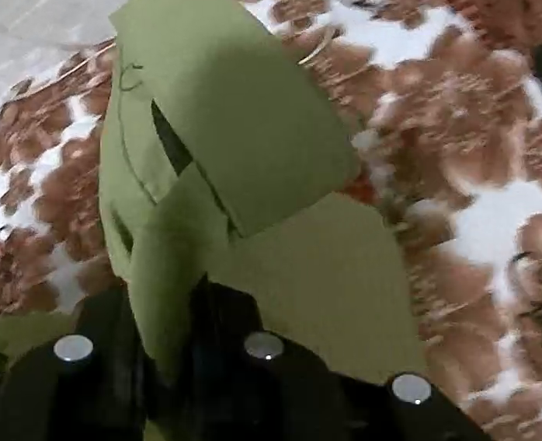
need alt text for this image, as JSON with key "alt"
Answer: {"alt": "Wrist camera view of a dark gripper at a folded green cloth on brown and white patterned fabric"}
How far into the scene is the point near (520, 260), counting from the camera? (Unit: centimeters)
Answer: 38.4 centimetres
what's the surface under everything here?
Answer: brown and white patterned fabric
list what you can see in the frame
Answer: A folded green cloth, dark gripper parts with pale round dots, and a brown and white patterned fabric.
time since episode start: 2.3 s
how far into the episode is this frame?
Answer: 2.3 s
